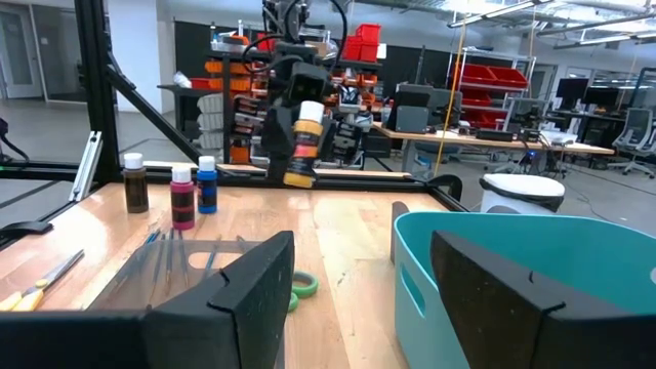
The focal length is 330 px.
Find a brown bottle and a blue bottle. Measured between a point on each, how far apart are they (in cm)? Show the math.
Brown bottle: at (135, 170), depth ≈ 54.3 cm
Blue bottle: at (206, 175), depth ≈ 56.4 cm
Offset across the image ≈ 11.0 cm
Depth offset = 56.4 - 54.3 = 2.1 cm
Straight-line distance = sqrt(offset across the image^2 + depth offset^2) = sqrt(11.0^2 + 2.1^2) = 11.2 cm
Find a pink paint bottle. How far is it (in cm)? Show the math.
Position in the image: (182, 209)
Edges: (181, 167), (184, 228)
Size in pixels = sqrt((184 - 181)^2 + (228 - 167)^2) = 61 px
Real size ≈ 9.7 cm
Distance = focal length * real size / size in pixels = 330 * 9.7 / 61 = 52.5 cm
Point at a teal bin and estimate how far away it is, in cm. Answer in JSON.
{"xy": [588, 252], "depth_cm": 36.8}
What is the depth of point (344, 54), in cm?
231.1
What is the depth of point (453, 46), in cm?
519.2
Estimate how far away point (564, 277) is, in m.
0.379
